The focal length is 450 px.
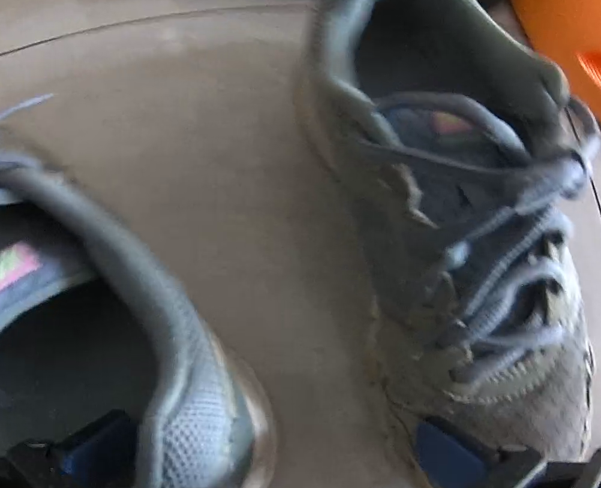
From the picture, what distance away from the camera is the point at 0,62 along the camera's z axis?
22.3cm

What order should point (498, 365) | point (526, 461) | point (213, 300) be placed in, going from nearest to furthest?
point (526, 461), point (498, 365), point (213, 300)

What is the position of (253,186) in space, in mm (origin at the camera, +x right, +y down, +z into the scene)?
(-21, -26, 199)

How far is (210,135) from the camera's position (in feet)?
0.680

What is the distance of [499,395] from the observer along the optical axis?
0.127 m

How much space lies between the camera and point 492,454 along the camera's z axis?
0.087 m

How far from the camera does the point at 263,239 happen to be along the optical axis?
19.1 cm

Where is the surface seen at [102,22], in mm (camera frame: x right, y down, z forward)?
(-118, -141, 233)

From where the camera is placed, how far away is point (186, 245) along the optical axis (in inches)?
7.42

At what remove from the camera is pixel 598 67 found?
0.225m

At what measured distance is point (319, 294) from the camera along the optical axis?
0.611 feet

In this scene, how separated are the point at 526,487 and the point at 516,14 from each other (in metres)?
0.304

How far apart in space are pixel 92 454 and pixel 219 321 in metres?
0.091

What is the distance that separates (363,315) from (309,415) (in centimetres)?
4.7

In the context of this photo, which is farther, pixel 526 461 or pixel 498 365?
pixel 498 365

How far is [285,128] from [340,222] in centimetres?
5.4

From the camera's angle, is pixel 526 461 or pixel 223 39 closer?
pixel 526 461

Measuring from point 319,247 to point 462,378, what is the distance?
0.282 feet

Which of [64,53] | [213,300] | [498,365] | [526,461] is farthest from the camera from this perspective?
[64,53]

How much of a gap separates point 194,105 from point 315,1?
0.103 m

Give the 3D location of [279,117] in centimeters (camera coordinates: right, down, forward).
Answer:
(-1.0, -6.2, 21.2)

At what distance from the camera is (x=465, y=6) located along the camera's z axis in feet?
0.491

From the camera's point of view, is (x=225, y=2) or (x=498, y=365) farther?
(x=225, y=2)
